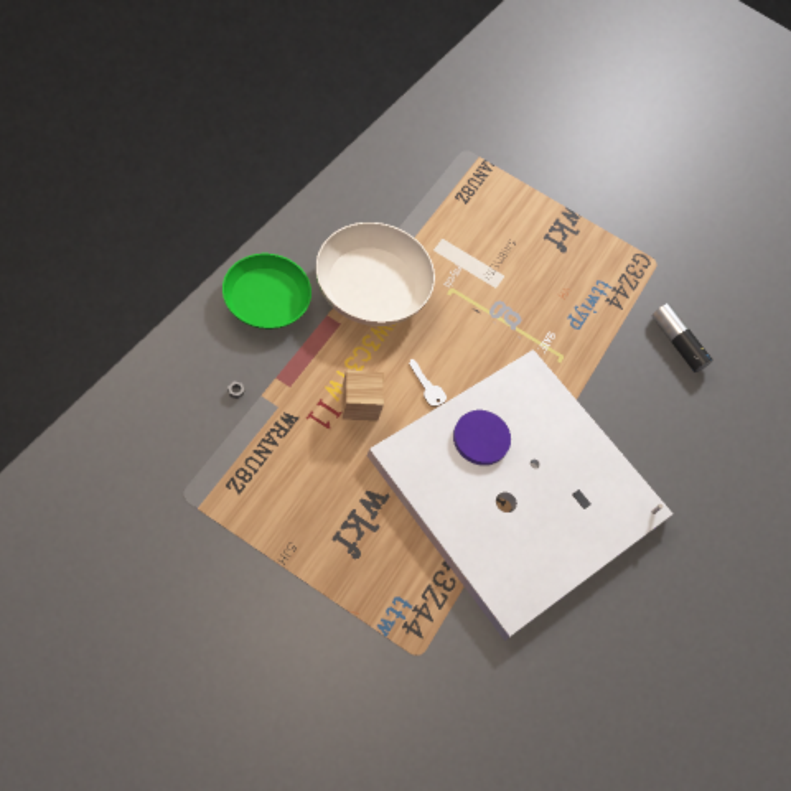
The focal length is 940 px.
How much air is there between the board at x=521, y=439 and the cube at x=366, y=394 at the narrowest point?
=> 2.2 cm
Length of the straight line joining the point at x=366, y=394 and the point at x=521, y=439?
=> 14.4 cm
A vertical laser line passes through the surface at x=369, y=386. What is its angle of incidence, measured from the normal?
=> 0 degrees
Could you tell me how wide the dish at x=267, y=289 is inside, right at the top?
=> 7.9 cm
